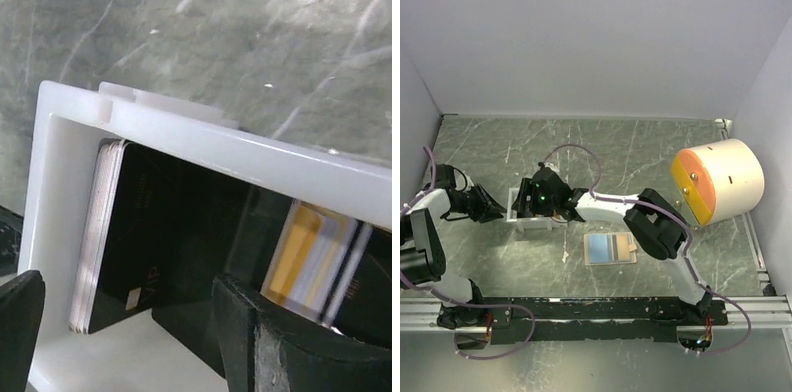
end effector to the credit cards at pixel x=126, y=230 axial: 0.02 m
